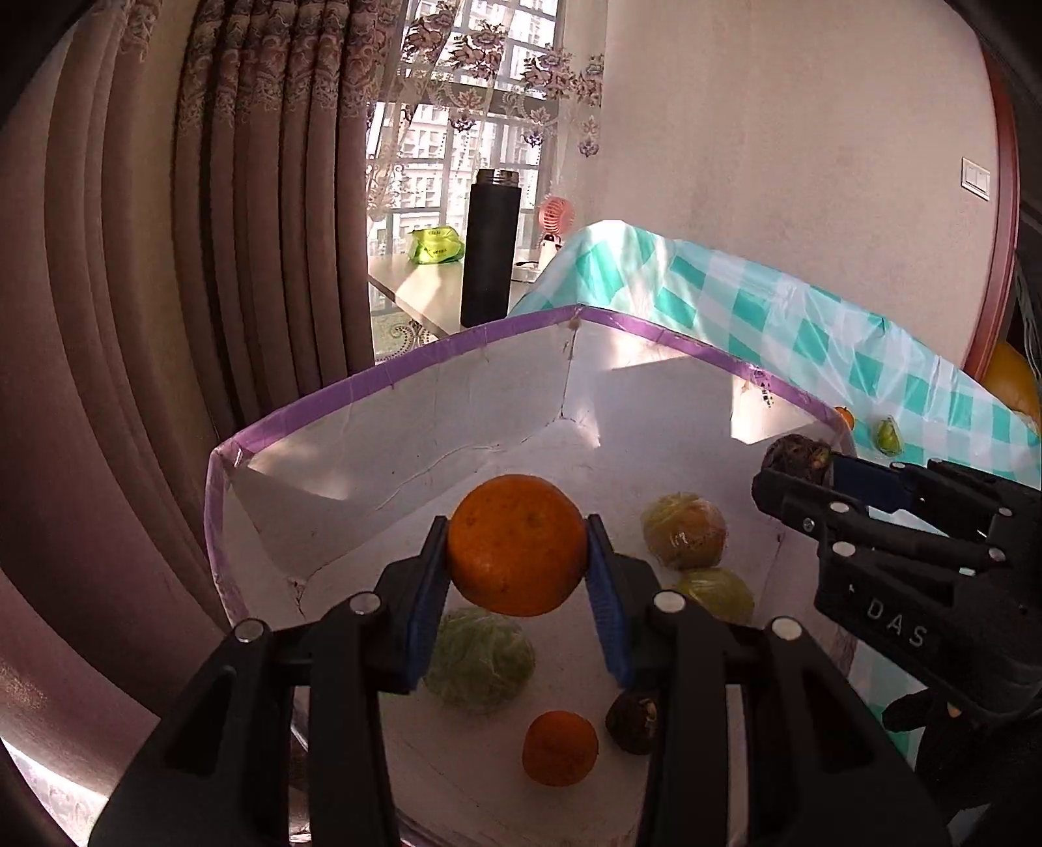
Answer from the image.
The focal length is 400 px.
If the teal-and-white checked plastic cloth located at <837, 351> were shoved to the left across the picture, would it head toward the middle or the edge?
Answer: the middle
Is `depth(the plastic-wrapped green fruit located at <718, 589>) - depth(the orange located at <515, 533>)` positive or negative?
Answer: positive
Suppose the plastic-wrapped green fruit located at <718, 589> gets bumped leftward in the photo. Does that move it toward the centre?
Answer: yes
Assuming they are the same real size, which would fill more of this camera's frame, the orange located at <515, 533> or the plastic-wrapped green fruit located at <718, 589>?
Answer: the orange
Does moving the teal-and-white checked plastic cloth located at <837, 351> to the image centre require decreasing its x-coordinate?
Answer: yes
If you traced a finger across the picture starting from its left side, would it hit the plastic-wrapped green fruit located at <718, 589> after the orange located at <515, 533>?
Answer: yes
